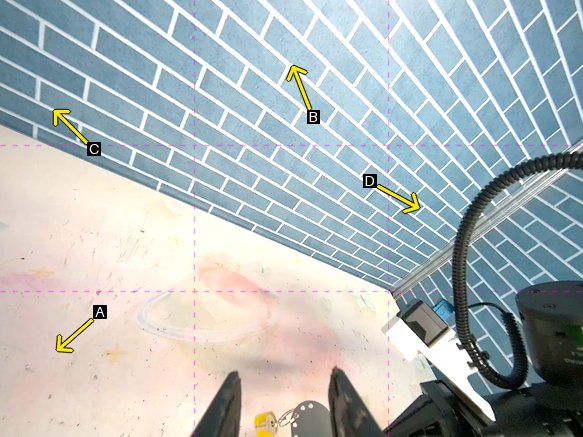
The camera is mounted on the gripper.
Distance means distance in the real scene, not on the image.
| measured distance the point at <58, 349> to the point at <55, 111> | 40 cm. |
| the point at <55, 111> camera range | 44 cm. |
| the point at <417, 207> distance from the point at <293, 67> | 52 cm. |
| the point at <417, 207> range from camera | 75 cm. |
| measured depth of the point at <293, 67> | 47 cm. |
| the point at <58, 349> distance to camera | 26 cm. |
